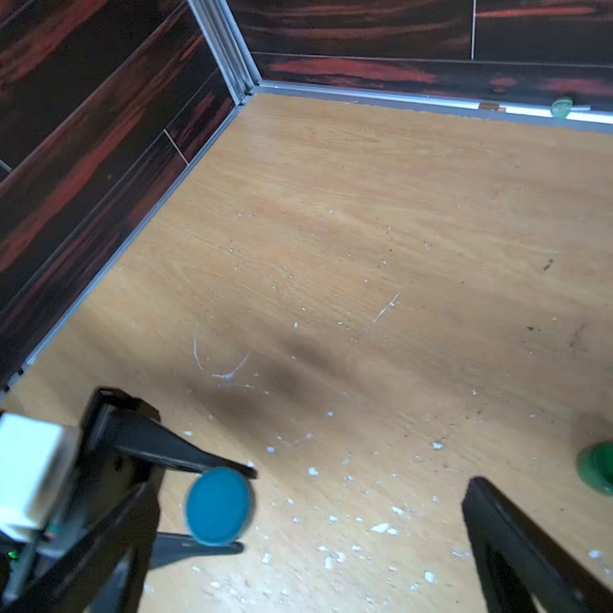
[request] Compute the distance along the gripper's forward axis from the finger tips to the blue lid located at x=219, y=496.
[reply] around 4.8 cm
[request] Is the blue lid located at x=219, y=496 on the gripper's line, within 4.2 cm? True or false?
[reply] false
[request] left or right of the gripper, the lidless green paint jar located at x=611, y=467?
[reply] right
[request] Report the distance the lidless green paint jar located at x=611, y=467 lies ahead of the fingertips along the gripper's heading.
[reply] around 10.7 cm
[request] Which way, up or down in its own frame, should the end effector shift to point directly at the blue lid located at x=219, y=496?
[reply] down
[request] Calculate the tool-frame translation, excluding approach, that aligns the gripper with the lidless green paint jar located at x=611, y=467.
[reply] 21.6 cm to the right; 11.6 cm down
